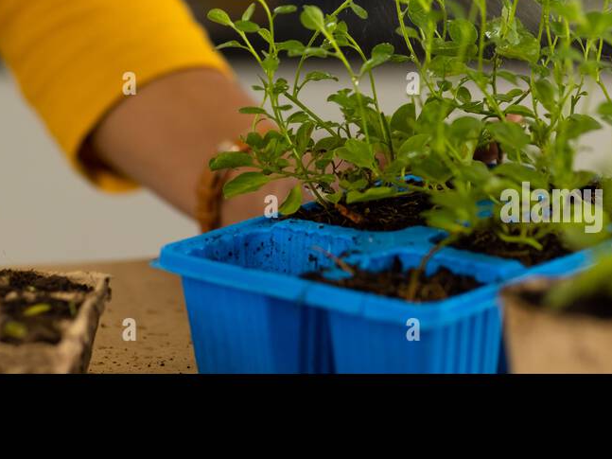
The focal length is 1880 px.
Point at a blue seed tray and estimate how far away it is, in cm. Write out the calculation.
Pixel: (332, 316)
Opposite edges: (154, 265), (583, 265)
Size in the image = 583 - 154 = 429 px
Actual size ≈ 14.3 cm
Depth = focal length · actual size / size in the image = 1880 · 14.3 / 429 = 62.7 cm
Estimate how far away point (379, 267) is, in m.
0.64
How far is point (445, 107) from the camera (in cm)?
65.9
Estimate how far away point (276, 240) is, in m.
0.68
